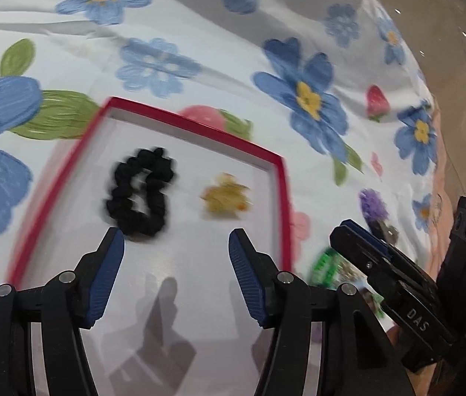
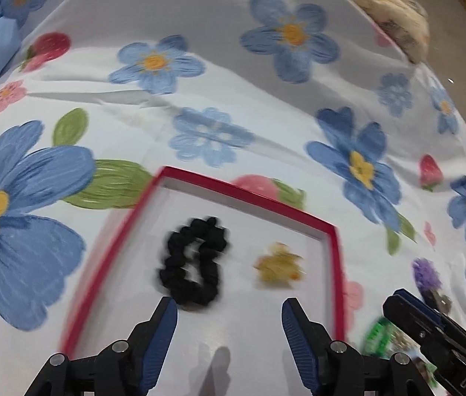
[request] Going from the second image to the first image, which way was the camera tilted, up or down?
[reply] Down.
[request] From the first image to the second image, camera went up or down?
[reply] Up.
